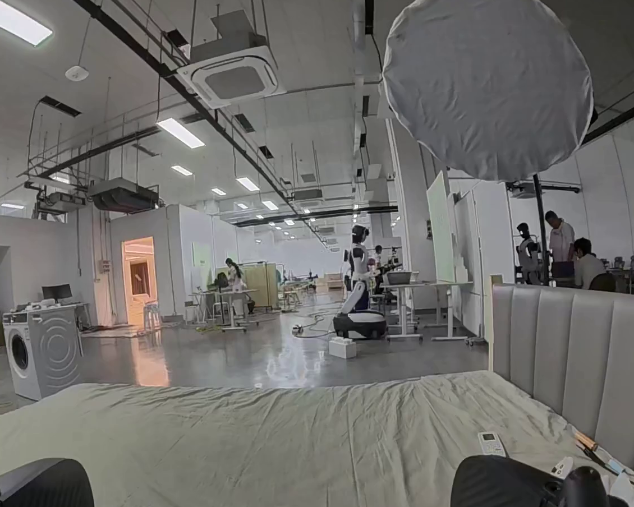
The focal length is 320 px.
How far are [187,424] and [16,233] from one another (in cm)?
768.6

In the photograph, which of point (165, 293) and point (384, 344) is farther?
point (165, 293)

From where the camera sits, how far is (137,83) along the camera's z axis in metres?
5.176

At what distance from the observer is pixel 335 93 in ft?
22.416

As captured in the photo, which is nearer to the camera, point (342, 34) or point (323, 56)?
point (342, 34)

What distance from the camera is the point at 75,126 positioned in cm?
577.4

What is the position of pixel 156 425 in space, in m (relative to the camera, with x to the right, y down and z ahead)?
(-0.496, 0.528, 0.801)

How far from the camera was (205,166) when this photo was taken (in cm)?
793.9

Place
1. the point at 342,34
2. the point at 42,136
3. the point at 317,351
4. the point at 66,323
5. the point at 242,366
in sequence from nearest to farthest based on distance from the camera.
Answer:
the point at 66,323 → the point at 242,366 → the point at 317,351 → the point at 342,34 → the point at 42,136

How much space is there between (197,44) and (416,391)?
614.8cm

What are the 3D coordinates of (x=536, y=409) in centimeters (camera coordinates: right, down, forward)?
(65.3, 40.6, 71.2)

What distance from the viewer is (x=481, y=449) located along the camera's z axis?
59.0 centimetres

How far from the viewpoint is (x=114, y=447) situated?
0.631 metres

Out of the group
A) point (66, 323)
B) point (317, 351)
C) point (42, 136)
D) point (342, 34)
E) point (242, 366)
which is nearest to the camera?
point (66, 323)

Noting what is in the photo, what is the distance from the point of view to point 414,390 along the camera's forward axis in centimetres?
103.5

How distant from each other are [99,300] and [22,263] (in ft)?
7.141

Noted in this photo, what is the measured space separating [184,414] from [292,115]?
7.731 metres

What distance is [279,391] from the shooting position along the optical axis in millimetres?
1116

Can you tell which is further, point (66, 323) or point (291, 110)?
point (291, 110)

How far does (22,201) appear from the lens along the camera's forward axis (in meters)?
5.613

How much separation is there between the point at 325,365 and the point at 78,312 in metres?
6.627

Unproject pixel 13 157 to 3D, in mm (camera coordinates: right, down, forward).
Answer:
(-7799, -3041, 5638)

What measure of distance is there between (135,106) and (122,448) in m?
7.295
